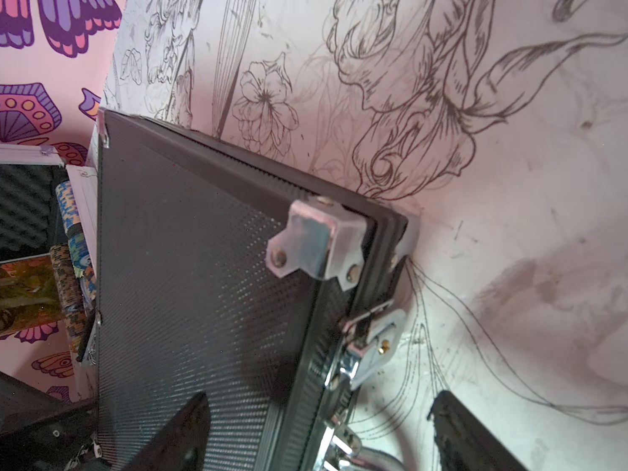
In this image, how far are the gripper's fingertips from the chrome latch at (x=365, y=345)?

0.024 metres

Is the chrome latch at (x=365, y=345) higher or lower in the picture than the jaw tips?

higher

